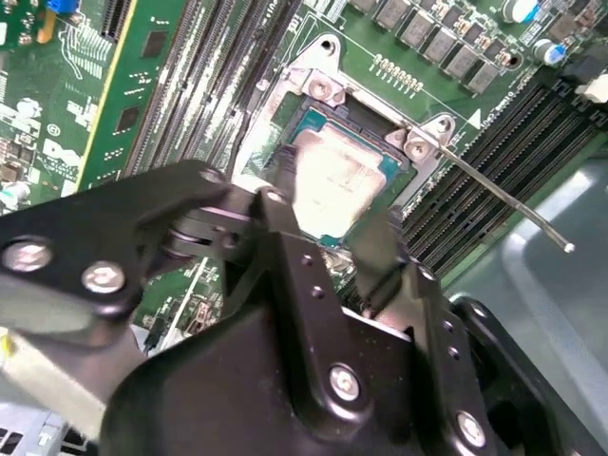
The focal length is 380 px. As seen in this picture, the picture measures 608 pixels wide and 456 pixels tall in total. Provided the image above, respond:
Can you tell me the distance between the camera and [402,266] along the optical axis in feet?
0.405

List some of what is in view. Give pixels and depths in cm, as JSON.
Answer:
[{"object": "cpu", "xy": [340, 180], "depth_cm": 15.9}, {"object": "thin locking lever", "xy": [503, 195], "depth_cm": 11.4}]

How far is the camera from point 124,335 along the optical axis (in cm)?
6.6

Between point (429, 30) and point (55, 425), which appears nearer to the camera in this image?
point (429, 30)

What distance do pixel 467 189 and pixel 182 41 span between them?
0.129m

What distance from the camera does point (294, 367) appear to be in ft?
0.214

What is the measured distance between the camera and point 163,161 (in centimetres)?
16.2

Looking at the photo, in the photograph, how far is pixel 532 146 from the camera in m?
0.155

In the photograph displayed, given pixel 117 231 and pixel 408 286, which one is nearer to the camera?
pixel 117 231

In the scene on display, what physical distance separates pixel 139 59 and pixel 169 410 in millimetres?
111

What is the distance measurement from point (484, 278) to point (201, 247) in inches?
5.61

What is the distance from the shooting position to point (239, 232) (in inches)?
4.10

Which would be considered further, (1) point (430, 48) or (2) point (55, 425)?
(2) point (55, 425)

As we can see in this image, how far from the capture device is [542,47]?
13.1cm

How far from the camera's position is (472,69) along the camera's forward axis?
136 millimetres

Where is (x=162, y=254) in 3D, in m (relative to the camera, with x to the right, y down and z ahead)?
(-0.036, 0.007, 0.098)

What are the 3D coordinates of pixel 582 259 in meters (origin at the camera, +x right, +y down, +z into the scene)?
(0.110, 0.013, 0.146)
